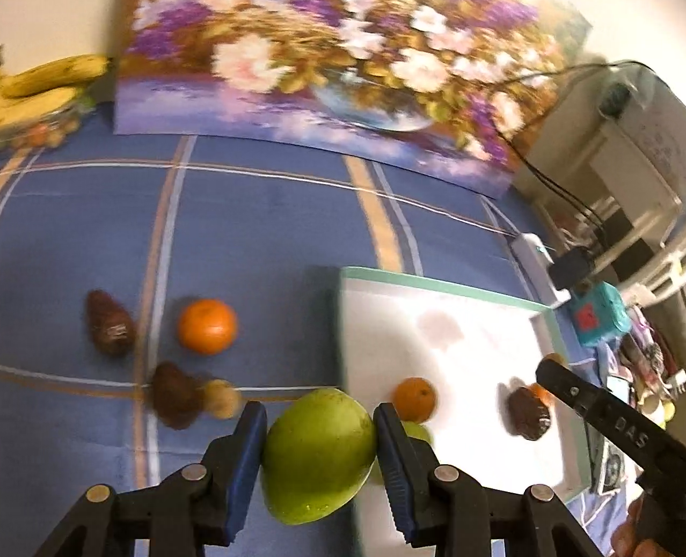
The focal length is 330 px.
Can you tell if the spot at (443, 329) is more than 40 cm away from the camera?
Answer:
No.
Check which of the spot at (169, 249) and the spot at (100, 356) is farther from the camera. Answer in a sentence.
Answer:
Comparing the spot at (169, 249) with the spot at (100, 356), the object at greater depth is the spot at (169, 249).
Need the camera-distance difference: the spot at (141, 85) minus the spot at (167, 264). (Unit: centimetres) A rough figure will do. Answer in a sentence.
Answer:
Relative to the camera, the spot at (141, 85) is deeper than the spot at (167, 264) by 4 cm.
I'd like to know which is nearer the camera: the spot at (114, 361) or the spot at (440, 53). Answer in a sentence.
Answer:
Of the spot at (440, 53) and the spot at (114, 361), the one nearer the lens is the spot at (114, 361).
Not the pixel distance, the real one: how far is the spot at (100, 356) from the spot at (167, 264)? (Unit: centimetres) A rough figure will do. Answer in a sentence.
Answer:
The vector from the spot at (100, 356) to the spot at (167, 264) has a length of 9 cm.
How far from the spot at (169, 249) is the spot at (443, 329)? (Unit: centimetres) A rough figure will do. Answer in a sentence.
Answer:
Going straight from the spot at (443, 329) to the spot at (169, 249) covers 26 cm.
